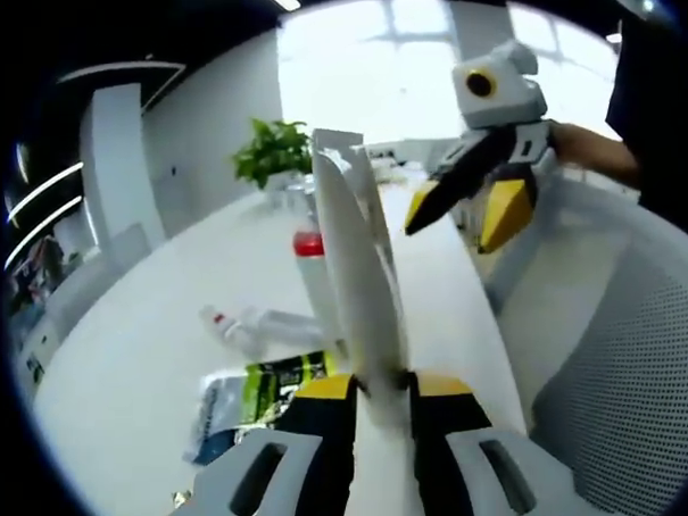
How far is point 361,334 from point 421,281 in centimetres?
23.9

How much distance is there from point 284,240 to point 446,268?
0.364 meters

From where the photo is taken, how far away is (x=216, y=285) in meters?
0.409

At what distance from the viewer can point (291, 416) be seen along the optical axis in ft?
0.231

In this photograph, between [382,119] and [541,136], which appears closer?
[541,136]

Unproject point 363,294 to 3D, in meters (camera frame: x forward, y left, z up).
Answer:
(0.084, -0.007, -0.013)

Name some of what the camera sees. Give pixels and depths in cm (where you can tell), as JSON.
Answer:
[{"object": "potted plant", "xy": [273, 150], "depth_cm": 82.8}, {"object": "tall white tube", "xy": [353, 258], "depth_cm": 8.1}, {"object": "white mesh chair", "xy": [635, 377]}]

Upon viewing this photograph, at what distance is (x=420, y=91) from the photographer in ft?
5.699

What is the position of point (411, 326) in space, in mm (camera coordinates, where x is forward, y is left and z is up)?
(240, -70, -72)

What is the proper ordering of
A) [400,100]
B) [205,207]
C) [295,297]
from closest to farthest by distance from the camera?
[295,297]
[400,100]
[205,207]

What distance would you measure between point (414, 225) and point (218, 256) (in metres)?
0.528

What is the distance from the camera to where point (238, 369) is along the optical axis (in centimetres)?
22.2

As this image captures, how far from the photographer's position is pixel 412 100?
1.794 metres

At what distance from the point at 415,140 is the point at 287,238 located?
1862mm

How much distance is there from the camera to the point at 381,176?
0.978m

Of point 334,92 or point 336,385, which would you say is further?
point 334,92

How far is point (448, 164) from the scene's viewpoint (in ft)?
0.576

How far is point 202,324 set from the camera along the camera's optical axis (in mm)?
308
